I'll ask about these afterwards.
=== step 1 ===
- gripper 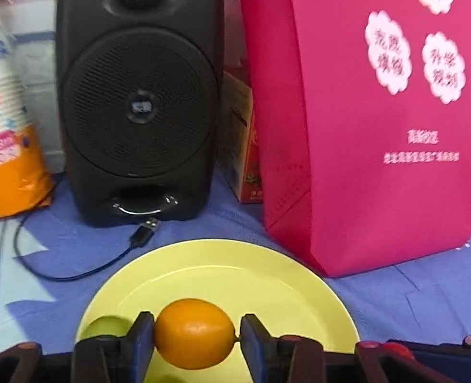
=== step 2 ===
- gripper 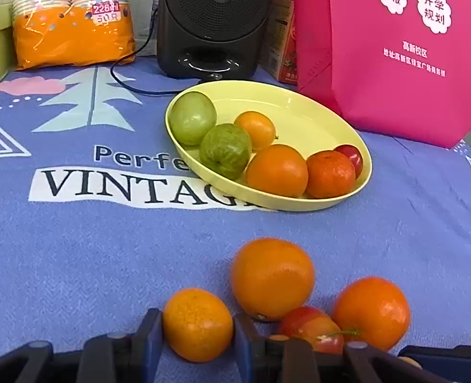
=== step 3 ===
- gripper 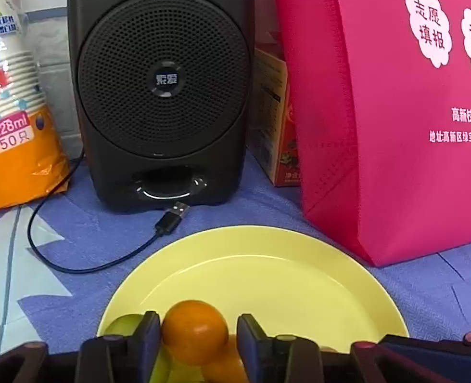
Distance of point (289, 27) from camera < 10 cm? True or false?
False
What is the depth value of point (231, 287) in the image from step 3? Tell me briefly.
23.0 cm from the camera.
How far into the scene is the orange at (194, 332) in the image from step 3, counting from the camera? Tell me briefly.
Close to 14.0 cm.
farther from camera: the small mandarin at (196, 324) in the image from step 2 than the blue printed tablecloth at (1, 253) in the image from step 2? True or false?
False
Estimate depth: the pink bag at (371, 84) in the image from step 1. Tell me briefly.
Roughly 26.5 cm.
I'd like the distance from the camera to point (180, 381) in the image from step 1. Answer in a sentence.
It's about 17.5 cm away.
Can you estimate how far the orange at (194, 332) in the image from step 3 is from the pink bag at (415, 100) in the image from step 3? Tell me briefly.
Straight line: 21.5 cm.
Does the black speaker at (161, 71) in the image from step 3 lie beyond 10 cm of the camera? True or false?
True
